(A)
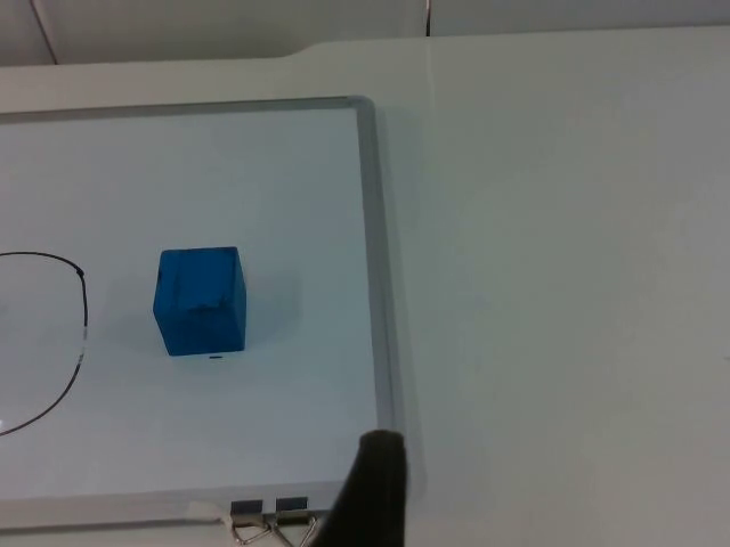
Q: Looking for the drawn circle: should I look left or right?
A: Left
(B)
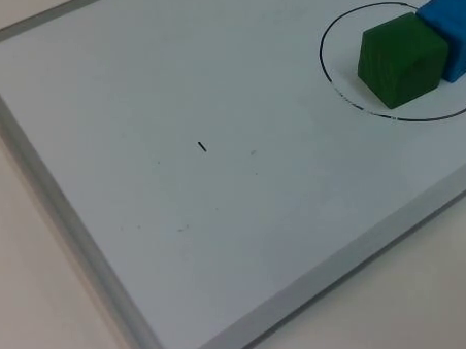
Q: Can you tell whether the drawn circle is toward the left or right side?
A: Right
